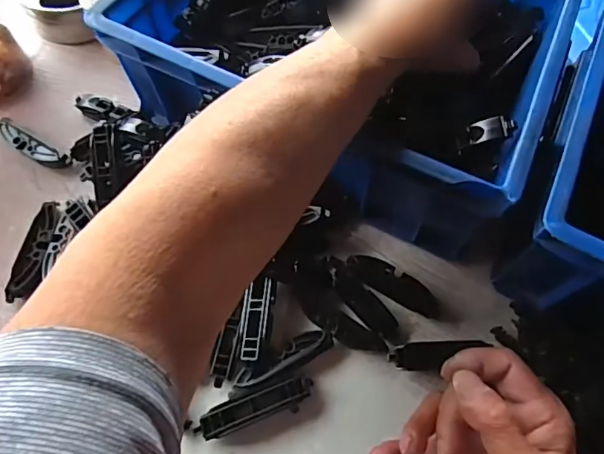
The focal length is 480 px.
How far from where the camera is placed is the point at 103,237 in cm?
19.7

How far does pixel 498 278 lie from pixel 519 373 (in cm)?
10.7

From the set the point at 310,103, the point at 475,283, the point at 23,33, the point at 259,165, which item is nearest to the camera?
the point at 259,165

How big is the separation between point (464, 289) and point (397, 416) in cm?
11.2

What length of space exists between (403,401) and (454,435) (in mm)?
57

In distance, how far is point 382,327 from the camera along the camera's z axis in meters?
0.39

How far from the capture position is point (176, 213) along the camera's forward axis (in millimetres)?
204

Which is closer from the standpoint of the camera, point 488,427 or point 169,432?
point 169,432

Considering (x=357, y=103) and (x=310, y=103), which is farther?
(x=357, y=103)

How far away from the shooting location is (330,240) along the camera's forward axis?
0.42 meters

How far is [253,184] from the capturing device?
22.8cm

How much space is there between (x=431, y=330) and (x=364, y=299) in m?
0.06

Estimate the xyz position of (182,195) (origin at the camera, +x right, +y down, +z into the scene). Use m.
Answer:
(-0.050, -0.015, 0.207)

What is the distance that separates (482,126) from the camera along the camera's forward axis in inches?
12.81

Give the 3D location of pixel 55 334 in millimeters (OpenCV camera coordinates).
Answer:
(-83, 35, 177)

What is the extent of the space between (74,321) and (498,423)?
226 millimetres

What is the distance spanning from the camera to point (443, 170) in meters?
0.30

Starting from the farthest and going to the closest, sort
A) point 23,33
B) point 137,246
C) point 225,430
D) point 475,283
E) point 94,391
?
point 23,33
point 475,283
point 225,430
point 137,246
point 94,391

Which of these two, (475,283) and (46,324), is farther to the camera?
(475,283)

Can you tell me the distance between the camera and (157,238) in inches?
7.82

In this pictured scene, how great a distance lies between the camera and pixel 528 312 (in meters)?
0.38

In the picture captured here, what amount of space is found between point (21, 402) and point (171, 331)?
53mm

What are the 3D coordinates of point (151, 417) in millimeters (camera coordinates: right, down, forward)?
(-50, 63, 180)
